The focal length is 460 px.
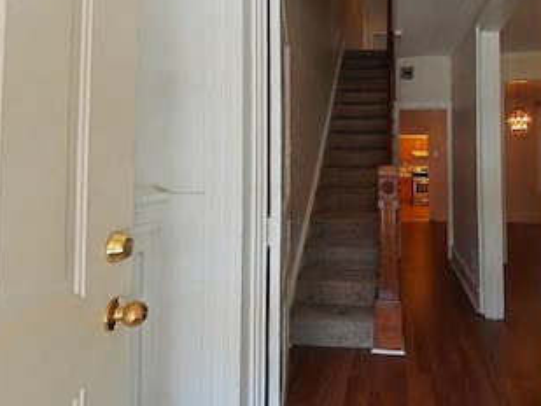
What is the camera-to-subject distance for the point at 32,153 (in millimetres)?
765

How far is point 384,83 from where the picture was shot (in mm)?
5674

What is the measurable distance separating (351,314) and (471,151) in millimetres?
2146

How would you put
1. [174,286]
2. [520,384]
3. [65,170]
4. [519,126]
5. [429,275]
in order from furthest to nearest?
[519,126] > [429,275] > [520,384] > [174,286] > [65,170]

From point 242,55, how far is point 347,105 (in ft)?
14.0

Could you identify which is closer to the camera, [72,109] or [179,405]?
[72,109]

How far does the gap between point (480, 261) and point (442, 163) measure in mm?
5494

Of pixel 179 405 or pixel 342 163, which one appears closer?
pixel 179 405

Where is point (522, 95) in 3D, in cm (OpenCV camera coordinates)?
(473, -200, 772)

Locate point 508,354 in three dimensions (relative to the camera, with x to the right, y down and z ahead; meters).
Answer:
(1.64, 1.04, 3.02)

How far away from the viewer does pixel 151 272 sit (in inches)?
57.4

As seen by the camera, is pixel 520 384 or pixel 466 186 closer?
pixel 520 384

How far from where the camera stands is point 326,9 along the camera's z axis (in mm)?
4369

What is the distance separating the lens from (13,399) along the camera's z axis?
756 millimetres

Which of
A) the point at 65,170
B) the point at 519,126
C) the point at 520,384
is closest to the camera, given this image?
the point at 65,170

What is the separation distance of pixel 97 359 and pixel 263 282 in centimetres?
69

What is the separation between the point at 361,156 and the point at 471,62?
1545 millimetres

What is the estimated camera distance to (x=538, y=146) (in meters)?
7.88

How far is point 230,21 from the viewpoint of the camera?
1.38 meters

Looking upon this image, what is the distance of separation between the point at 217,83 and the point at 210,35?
0.47ft

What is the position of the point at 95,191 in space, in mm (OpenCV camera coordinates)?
(-304, -27, 917)

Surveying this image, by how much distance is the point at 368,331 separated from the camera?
10.8 feet

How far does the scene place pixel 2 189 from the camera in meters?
0.72
